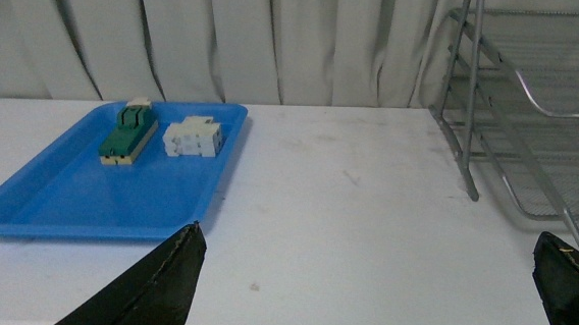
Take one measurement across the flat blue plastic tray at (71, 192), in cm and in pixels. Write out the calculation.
Physical span ≈ 26.0 cm
Edges: (21, 169), (222, 172)
Span in pixels = √((222 - 21)² + (172 - 169)²) = 201 px
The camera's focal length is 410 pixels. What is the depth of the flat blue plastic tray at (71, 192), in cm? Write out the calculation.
Depth = focal length × physical span / span in pixels = 410 × 26.0 / 201 = 53.0 cm
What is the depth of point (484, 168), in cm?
59.3
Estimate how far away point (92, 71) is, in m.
0.72
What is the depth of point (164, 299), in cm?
8.1
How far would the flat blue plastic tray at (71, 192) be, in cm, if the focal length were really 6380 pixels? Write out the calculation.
Depth = focal length × physical span / span in pixels = 6380 × 26.0 / 201 = 825.3 cm
